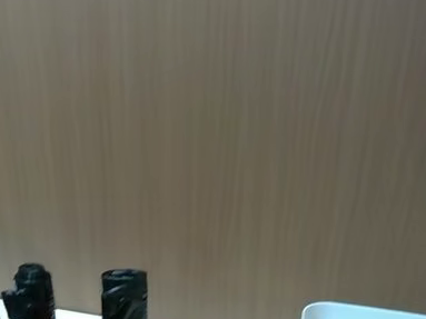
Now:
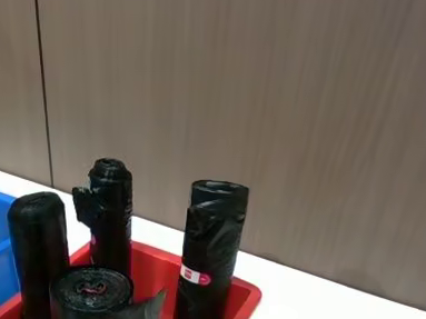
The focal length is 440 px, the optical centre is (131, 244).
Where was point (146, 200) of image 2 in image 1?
[65, 293]
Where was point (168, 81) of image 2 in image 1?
[70, 192]
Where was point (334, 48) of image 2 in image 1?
[192, 158]
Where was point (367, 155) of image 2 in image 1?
[234, 232]
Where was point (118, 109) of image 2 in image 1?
[30, 218]
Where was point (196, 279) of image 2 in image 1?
out of view
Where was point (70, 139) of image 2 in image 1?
out of view
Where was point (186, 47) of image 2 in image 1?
[81, 165]
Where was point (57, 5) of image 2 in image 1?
out of view
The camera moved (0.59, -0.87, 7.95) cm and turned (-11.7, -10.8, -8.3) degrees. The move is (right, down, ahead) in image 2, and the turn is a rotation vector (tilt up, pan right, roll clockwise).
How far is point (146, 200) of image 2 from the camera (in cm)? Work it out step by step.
Match in image 1: (65, 293)
Lens distortion: small
Corrected for the turn = (65, 293) rotated by (11.7, 10.8, 8.3) degrees = (149, 199)
Parallax in x = 149 - 146 = 3 px, too small to triangulate
Depth ≈ 62.2 cm
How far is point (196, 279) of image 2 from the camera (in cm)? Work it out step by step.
Match in image 1: out of view, so can't triangulate
Depth ≈ 36.1 cm
